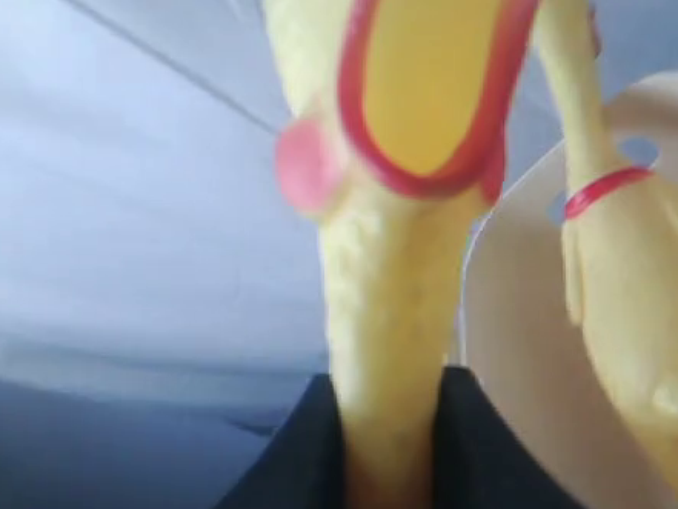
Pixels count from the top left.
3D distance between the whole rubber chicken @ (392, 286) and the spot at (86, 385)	0.972 metres
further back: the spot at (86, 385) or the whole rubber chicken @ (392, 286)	the spot at (86, 385)
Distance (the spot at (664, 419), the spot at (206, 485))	1.010 metres
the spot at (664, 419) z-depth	0.330 metres
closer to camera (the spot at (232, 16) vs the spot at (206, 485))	the spot at (232, 16)
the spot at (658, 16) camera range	0.540 metres
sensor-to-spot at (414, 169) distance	0.080 metres
